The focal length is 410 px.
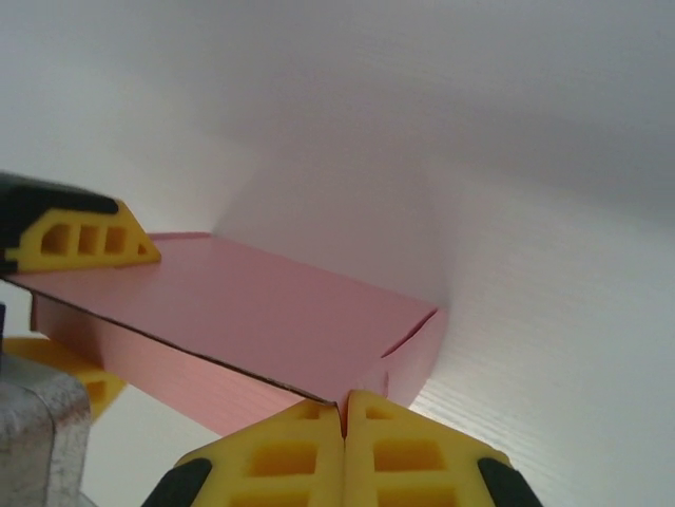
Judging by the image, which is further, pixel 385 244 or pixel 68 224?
pixel 385 244

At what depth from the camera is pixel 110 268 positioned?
0.151 m

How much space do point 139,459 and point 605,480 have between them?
27.0 cm

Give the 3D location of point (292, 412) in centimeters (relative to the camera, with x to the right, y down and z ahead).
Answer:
(-0.9, 3.1, 8.0)

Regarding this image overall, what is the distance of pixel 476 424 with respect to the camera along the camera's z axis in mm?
191

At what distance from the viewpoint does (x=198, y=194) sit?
254 mm

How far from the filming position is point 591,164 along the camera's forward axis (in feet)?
0.566

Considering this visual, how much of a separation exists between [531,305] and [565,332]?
18 millimetres

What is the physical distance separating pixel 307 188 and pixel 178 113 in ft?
0.342

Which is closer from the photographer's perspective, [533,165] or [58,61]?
[533,165]

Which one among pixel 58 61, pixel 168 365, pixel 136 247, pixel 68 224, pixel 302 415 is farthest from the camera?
pixel 58 61

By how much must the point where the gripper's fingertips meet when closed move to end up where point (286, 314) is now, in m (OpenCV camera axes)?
(-0.019, -0.015, 0.044)

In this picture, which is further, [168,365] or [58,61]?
[58,61]

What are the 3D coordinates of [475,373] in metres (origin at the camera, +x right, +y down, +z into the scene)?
(0.063, 0.056, 0.190)

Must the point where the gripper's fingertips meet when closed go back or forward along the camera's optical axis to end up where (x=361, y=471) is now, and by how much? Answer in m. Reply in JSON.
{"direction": "back", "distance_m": 0.033}

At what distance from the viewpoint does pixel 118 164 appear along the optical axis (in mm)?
280

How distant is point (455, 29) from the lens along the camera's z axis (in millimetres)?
191

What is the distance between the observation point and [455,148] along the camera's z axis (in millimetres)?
194

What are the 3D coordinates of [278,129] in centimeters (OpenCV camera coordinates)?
(-3.4, -6.9, 23.0)

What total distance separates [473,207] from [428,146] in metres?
0.036

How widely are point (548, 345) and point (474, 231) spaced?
0.195ft

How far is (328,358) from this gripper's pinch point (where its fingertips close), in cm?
1.6

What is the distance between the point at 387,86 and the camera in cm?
20.5

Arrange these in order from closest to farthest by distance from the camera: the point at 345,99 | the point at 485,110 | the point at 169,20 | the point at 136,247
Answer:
1. the point at 136,247
2. the point at 485,110
3. the point at 345,99
4. the point at 169,20

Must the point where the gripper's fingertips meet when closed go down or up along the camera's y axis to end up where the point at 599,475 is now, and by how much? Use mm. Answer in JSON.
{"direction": "down", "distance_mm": 58}

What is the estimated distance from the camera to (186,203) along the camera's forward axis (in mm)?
258

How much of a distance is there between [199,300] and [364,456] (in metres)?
0.090
